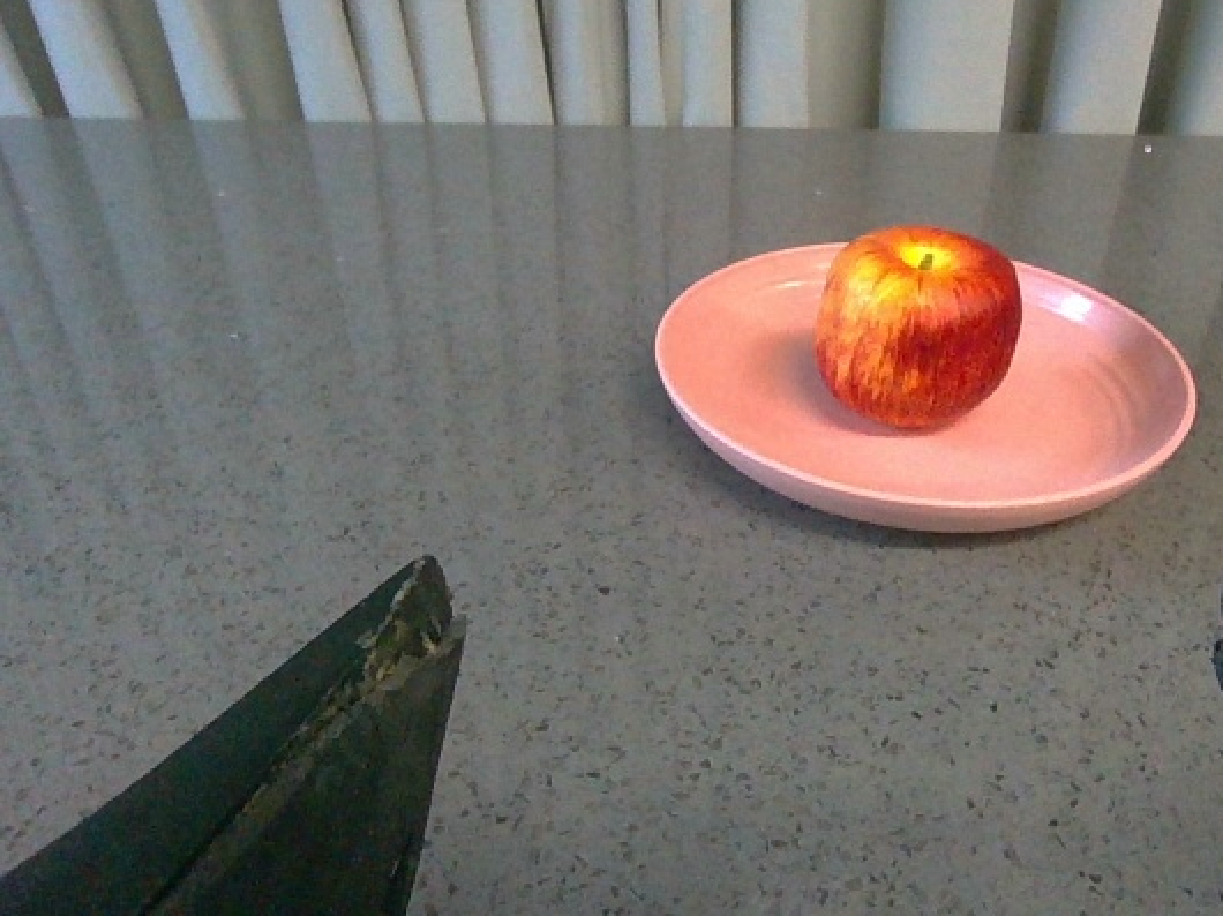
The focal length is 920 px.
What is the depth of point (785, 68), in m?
0.70
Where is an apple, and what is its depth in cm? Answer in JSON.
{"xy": [919, 303], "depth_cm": 29.4}
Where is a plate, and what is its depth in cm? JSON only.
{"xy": [1090, 409], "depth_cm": 34.4}
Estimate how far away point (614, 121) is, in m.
0.73
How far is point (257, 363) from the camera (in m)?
0.38
